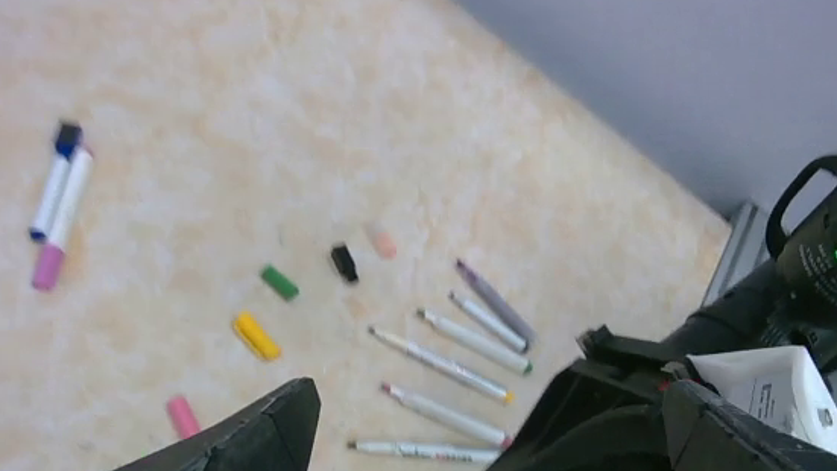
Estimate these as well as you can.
How far forward, along the gripper's axis, is the pink cap at 50,256 from the tips of the jaws?
210 millimeters
distance left right from fingers to the pink cap at 50,256?
left by 306 millimeters
